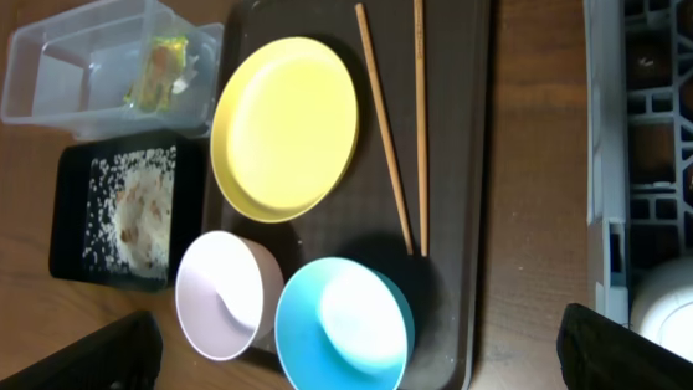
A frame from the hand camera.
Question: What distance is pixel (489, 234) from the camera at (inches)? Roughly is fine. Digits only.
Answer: 12

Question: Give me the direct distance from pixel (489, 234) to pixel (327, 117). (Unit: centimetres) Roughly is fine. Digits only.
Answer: 18

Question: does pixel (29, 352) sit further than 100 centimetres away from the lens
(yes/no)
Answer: no

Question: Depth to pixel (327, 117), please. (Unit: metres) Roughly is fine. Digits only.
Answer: 0.39

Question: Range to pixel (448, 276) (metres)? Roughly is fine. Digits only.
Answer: 0.31

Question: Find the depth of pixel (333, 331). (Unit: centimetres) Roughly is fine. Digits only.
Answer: 36

